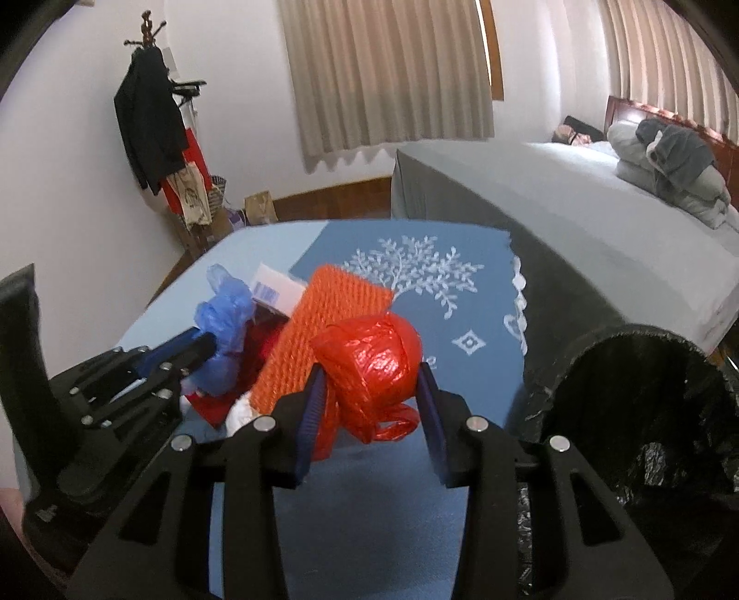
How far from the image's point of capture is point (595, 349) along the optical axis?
203 millimetres

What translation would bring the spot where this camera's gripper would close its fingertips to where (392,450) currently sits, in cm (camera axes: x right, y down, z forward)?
(1.4, 7.4, 6.3)

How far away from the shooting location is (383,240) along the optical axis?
447 mm

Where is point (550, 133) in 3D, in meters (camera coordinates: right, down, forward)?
(1.741, -1.650, 1.975)

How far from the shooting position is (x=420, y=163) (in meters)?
1.24

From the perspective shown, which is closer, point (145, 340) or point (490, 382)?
point (490, 382)

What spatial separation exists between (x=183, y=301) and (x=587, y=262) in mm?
748

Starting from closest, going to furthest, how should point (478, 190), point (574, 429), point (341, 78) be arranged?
point (574, 429)
point (478, 190)
point (341, 78)

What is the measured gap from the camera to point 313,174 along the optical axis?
78.72 inches

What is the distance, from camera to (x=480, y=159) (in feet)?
3.42

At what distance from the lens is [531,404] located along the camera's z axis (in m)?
0.18

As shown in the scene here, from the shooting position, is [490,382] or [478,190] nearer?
[490,382]

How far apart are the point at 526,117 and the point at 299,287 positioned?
2.76 meters

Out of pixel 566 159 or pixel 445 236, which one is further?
pixel 566 159

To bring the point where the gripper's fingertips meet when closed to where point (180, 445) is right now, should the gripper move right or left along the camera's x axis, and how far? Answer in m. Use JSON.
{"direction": "left", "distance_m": 0.054}

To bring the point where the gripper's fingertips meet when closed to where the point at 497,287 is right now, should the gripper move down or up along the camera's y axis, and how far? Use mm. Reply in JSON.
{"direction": "up", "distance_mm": 56}

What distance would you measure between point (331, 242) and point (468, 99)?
2.08 metres

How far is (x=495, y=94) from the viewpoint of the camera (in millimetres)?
1729

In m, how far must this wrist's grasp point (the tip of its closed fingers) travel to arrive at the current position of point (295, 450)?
0.07

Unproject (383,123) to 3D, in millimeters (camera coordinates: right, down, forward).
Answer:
(83, -1325, 1782)

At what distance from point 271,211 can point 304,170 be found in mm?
403

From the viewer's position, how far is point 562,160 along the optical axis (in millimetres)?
1083

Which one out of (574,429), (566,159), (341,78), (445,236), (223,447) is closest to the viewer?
(223,447)

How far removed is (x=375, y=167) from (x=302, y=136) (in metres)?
0.62

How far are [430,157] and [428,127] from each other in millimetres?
894

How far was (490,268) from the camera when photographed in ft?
1.17

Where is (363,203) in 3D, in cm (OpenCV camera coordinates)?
(-6.5, -79.9, 217.4)
